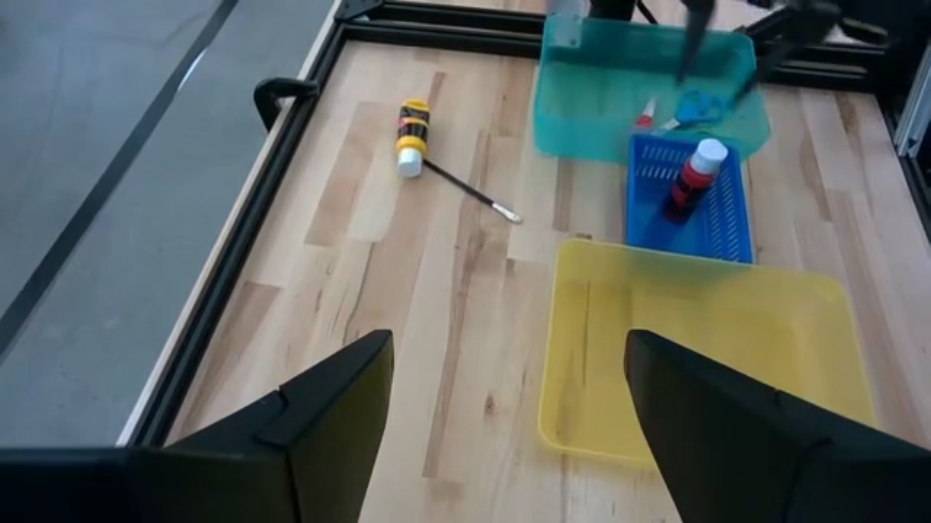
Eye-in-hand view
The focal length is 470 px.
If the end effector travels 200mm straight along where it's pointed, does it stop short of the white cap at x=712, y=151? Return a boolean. true
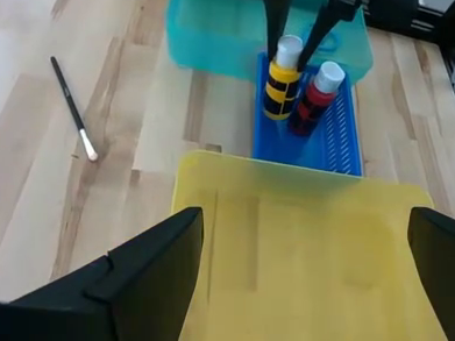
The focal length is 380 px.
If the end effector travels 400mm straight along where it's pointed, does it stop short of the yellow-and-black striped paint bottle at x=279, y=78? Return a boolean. false
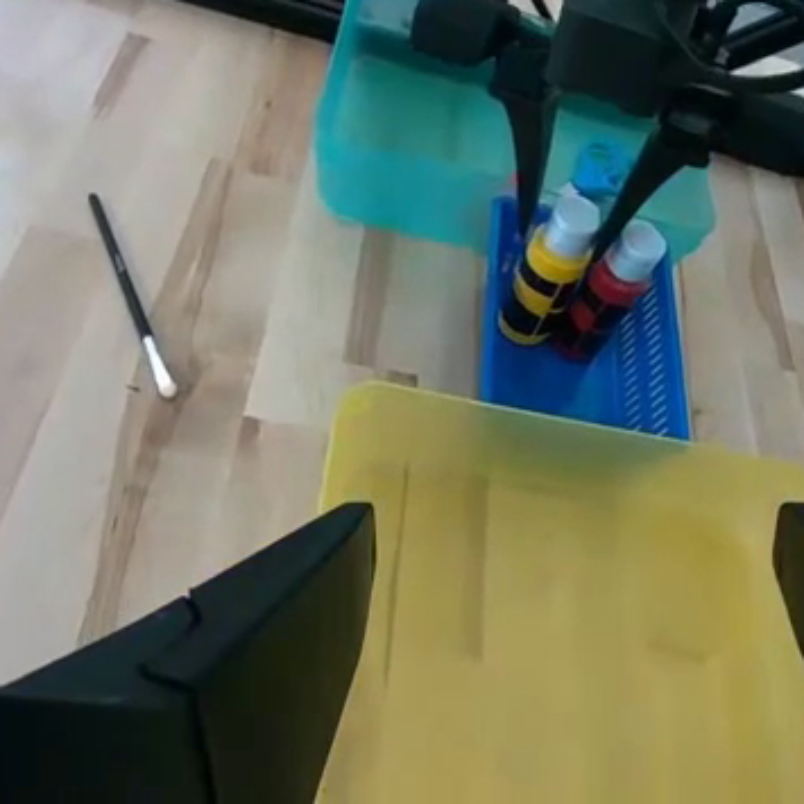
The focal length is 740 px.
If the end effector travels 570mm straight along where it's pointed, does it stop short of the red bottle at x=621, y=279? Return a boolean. false
